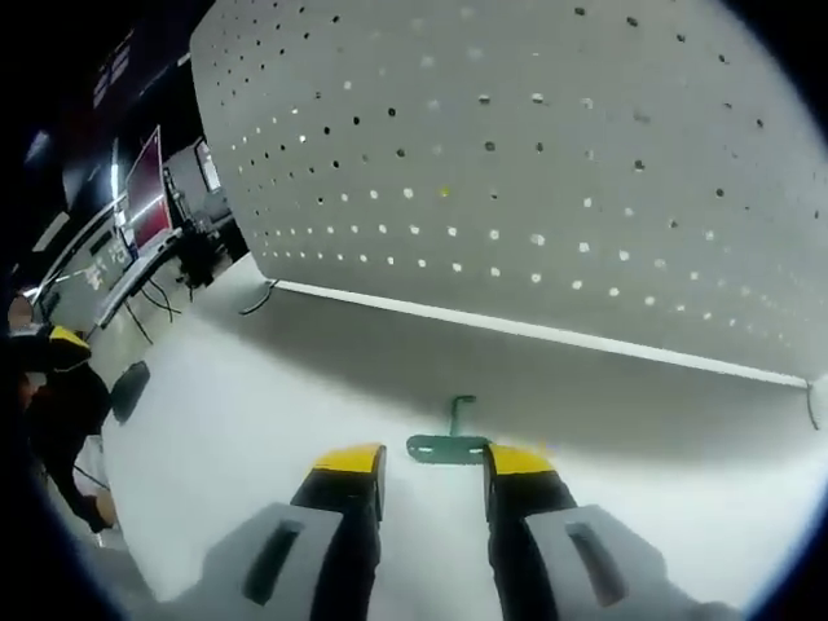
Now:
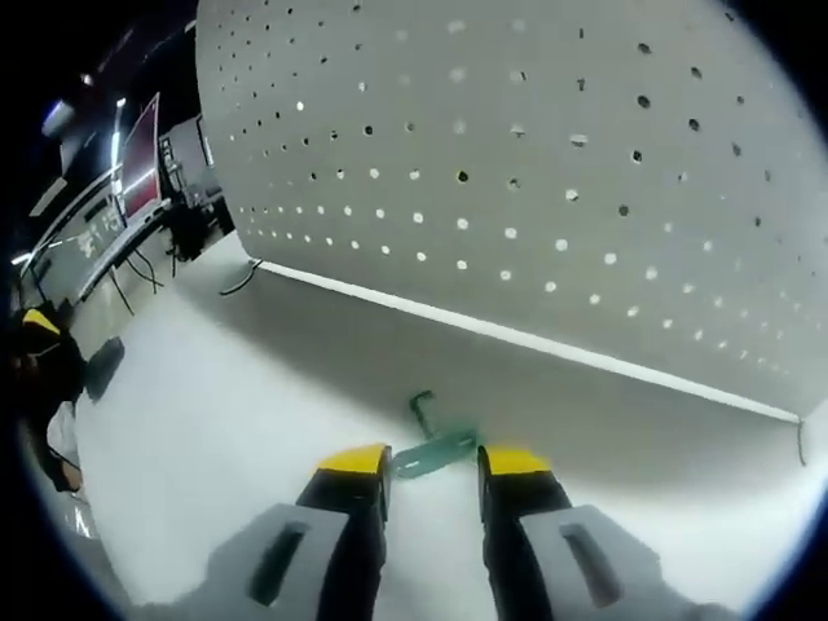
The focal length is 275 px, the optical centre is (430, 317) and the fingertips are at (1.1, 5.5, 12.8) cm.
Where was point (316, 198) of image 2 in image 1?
[324, 218]
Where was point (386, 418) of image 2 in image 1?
[415, 413]
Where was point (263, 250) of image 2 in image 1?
[277, 270]
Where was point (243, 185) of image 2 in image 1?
[255, 211]
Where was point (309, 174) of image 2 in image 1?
[317, 197]
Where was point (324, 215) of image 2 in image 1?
[333, 234]
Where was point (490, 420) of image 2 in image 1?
[510, 412]
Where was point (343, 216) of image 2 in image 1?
[350, 234]
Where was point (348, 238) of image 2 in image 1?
[357, 253]
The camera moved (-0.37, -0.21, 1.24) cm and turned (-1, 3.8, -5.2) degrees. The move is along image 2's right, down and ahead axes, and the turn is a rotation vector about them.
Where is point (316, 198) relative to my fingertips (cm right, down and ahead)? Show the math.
Same point in image 1: (324, 218)
Lens distortion: too large to triangulate
Depth ≈ 16.5 cm
Right of the camera ≈ -7.9 cm
Down from the camera ≈ -8.3 cm
From the fingertips = (right, down, depth) - fingertips = (-7.9, -8.3, 16.5) - (1.1, 5.5, 12.8) = (-9.0, -13.8, 3.7) cm
Would closing now pinch that exact spot? no
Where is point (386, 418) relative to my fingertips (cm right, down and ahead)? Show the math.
Same point in image 1: (415, 413)
Lens distortion: too large to triangulate
Depth ≈ 14.2 cm
Right of the camera ≈ -2.4 cm
Down from the camera ≈ 5.5 cm
From the fingertips = (right, down, depth) - fingertips = (-2.4, 5.5, 14.2) - (1.1, 5.5, 12.8) = (-3.5, 0.0, 1.4) cm
Would closing now pinch that exact spot? maybe
